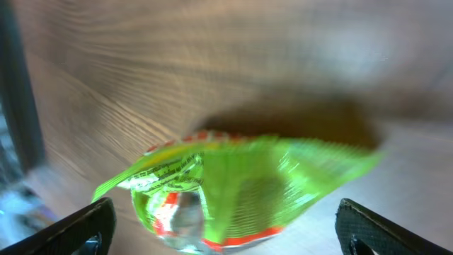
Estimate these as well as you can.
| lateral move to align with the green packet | right by 0.7 in |
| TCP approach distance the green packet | 1.6 in |
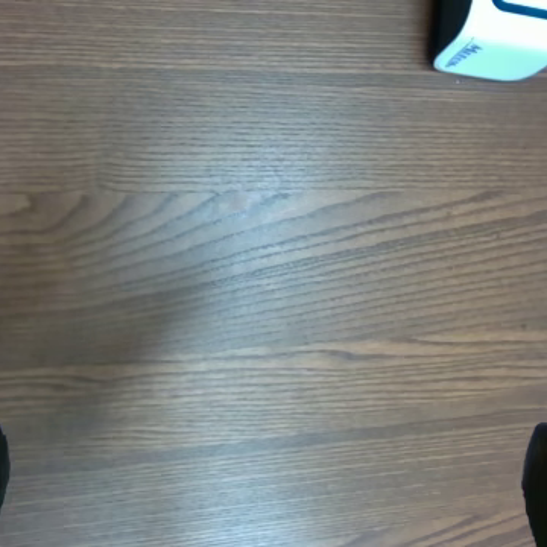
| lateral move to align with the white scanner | right by 6.8 in |
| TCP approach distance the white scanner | 12.4 in |
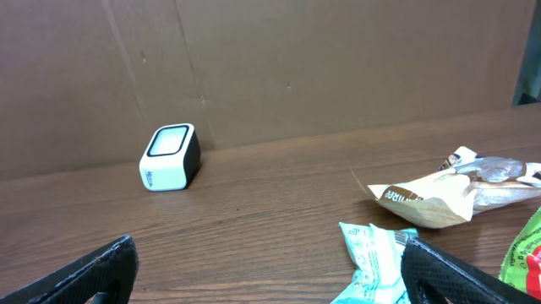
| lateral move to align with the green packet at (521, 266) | right by 7.6 in |
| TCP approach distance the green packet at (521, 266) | 3.2 in |
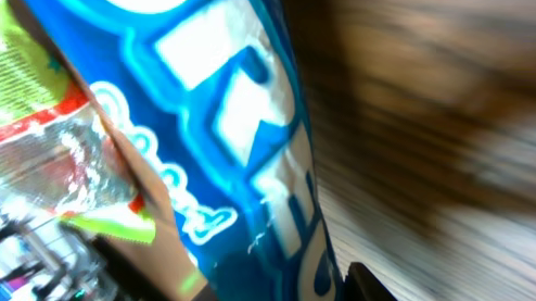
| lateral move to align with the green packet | left by 6.0 in |
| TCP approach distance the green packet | 4.4 in |
